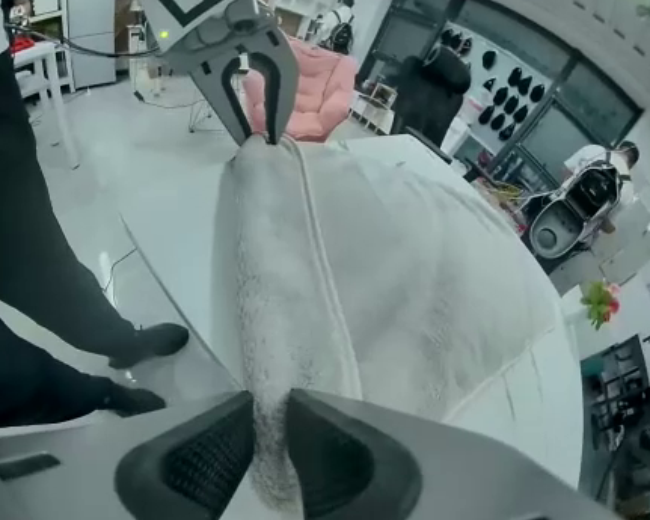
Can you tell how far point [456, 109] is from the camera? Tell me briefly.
Point [456, 109] sits 45.7 in from the camera.
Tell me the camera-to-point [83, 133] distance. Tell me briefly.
The camera sees point [83, 133] at a depth of 42.7 in.
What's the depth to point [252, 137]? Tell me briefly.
Along the camera's viewing axis, point [252, 137] is 8.5 in out.
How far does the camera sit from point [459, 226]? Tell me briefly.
The camera sees point [459, 226] at a depth of 13.5 in.
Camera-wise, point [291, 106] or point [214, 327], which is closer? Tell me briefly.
Comparing point [291, 106] with point [214, 327], the nearer to the camera is point [214, 327].
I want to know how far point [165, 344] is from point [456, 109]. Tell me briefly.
The Euclidean distance from point [165, 344] to point [456, 109] measures 73.1 in.
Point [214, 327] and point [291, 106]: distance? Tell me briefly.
Point [291, 106] lies at a distance from point [214, 327] of about 8.7 in.
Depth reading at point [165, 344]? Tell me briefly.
The camera sees point [165, 344] at a depth of 25.5 in.
